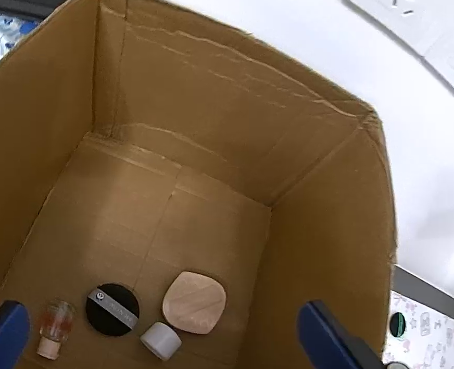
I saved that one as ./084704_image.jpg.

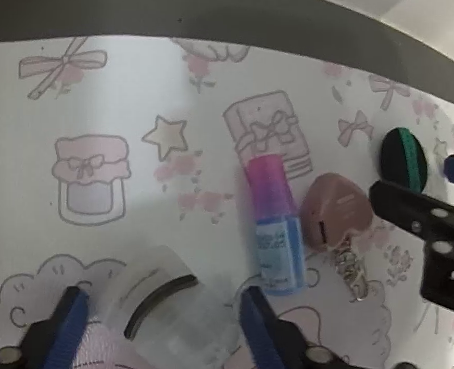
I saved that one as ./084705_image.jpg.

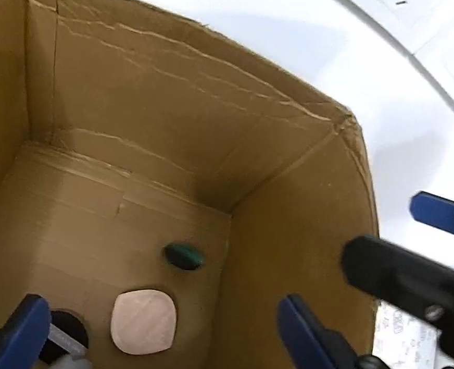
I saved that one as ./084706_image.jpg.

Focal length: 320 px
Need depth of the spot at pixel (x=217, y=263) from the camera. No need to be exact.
343 millimeters
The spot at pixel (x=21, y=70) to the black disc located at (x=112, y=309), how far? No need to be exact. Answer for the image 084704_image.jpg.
236 millimeters
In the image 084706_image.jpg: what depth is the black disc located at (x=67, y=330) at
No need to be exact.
236 millimeters
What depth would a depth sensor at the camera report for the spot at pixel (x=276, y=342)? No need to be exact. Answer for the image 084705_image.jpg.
84 millimeters
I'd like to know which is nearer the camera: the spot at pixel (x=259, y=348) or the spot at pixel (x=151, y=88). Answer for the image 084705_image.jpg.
The spot at pixel (x=259, y=348)
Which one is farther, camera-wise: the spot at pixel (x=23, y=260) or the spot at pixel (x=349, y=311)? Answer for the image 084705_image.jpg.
The spot at pixel (x=349, y=311)
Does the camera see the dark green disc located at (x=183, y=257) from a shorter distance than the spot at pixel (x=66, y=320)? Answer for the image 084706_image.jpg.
Nope
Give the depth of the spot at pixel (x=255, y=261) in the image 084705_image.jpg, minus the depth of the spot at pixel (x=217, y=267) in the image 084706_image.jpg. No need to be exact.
-205 millimeters
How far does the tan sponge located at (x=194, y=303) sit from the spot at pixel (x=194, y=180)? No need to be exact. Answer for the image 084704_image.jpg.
146 millimeters
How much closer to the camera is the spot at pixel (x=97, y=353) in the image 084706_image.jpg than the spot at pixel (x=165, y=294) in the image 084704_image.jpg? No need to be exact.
63 millimeters
